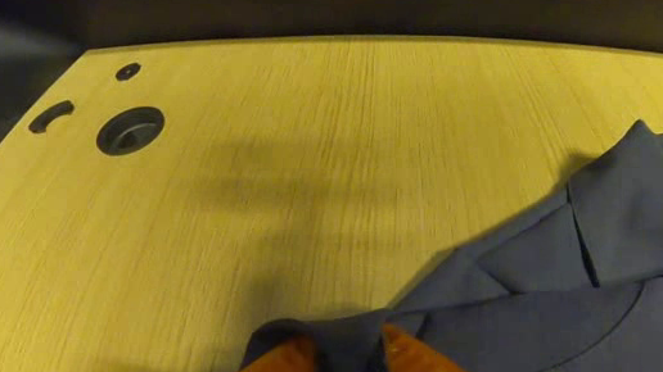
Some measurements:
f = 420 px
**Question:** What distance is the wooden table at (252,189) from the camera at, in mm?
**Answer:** ~223 mm

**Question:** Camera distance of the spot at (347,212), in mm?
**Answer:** ~210 mm

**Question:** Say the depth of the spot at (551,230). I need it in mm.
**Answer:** ~182 mm

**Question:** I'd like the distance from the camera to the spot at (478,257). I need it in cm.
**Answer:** ~18.1 cm

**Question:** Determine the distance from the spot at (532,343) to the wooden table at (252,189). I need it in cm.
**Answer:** ~16.5 cm

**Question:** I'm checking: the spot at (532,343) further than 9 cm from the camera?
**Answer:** Yep

